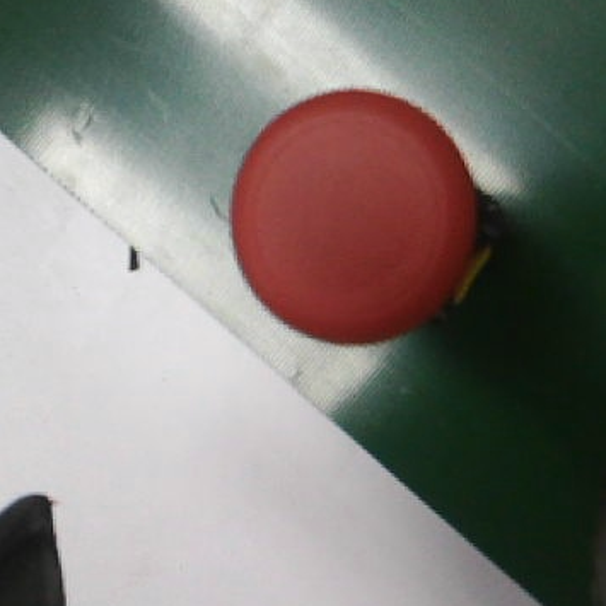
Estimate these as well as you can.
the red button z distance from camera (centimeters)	8.9
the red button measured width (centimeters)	2.6
